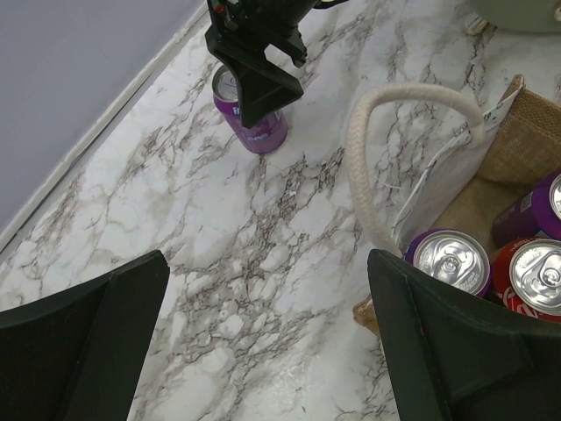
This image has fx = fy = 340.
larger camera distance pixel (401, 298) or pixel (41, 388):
pixel (401, 298)
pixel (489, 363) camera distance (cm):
6.4
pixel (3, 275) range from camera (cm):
49.9
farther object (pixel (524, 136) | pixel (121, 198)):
pixel (121, 198)
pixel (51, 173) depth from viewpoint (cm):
53.4
